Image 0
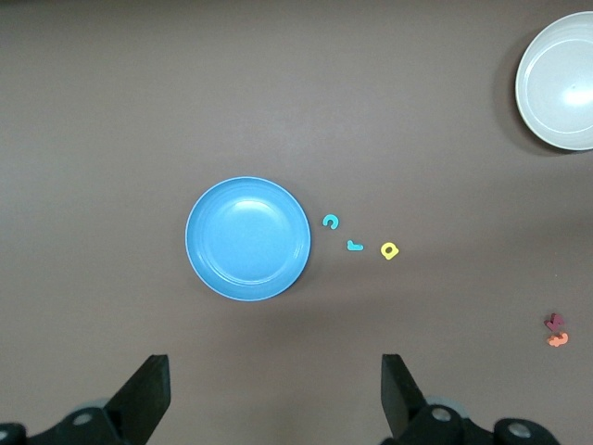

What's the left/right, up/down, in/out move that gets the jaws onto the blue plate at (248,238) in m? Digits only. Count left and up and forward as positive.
0.073, 0.005, 0.423
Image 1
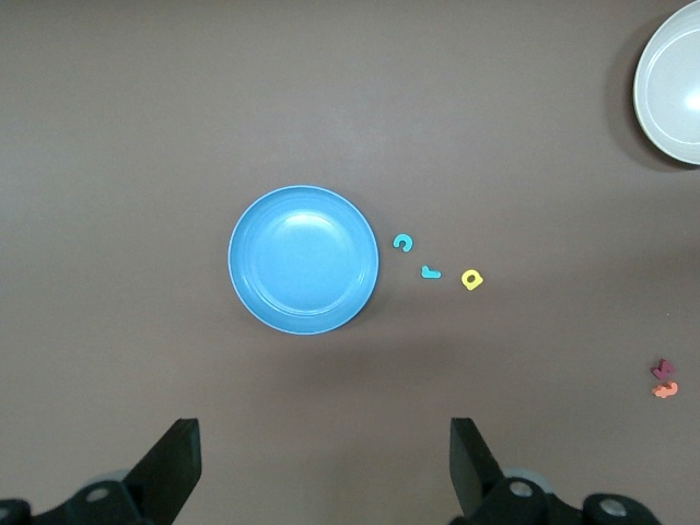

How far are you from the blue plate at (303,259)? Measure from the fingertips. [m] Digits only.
0.423
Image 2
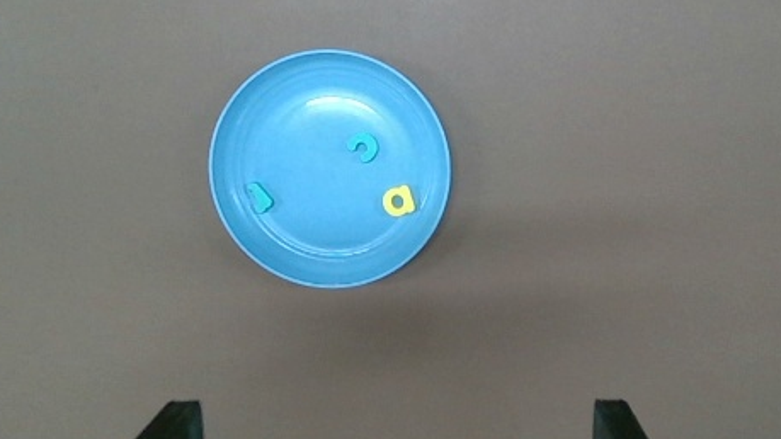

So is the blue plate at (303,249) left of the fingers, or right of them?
left
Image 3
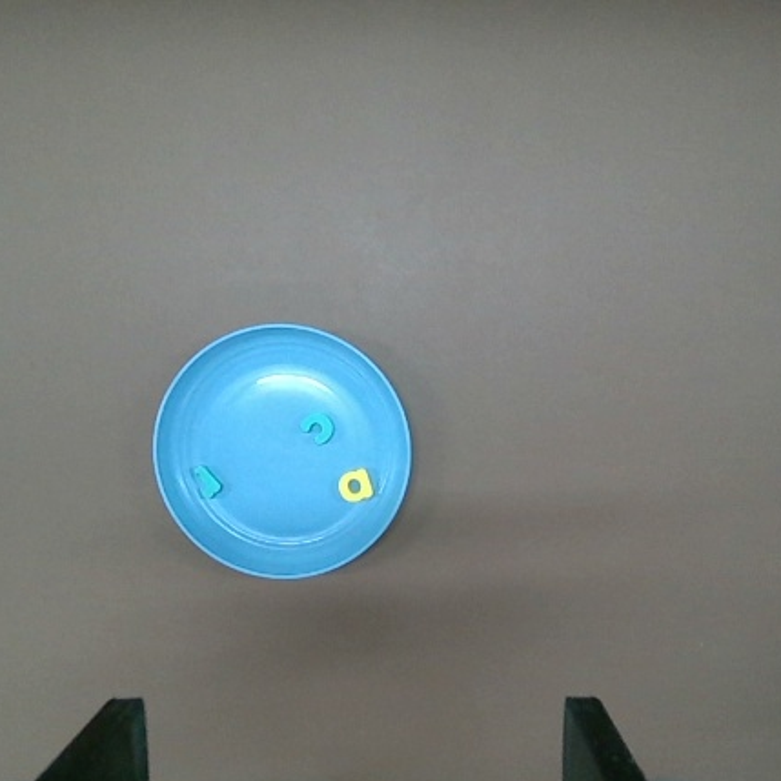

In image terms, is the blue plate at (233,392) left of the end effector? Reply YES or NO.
YES
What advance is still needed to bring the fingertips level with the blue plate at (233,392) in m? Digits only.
0.400
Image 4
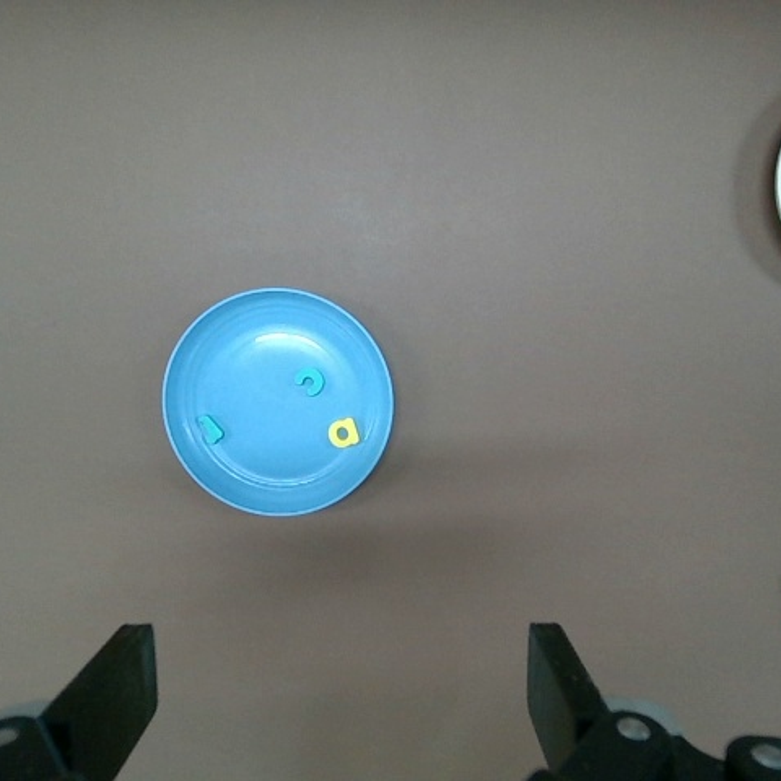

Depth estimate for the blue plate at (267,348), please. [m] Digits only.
0.556
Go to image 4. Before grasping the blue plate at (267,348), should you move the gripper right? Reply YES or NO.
NO
